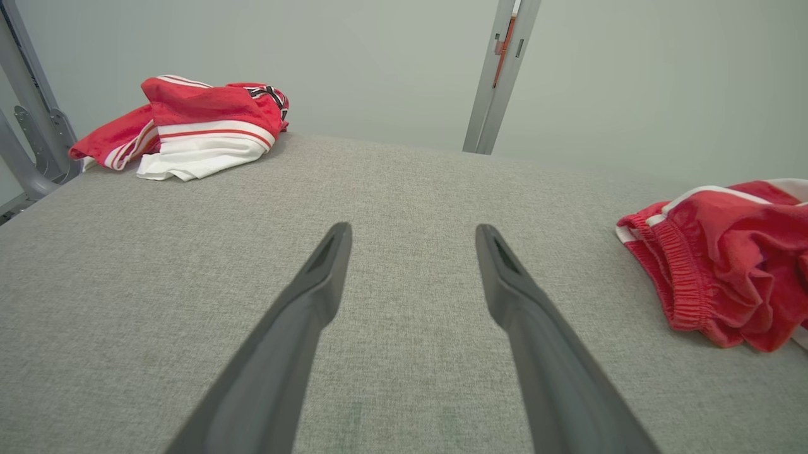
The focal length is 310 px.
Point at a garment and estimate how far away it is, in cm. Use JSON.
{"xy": [716, 241], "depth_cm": 19.5}
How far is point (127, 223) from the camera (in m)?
0.241
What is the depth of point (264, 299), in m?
0.198
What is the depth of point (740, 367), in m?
0.200
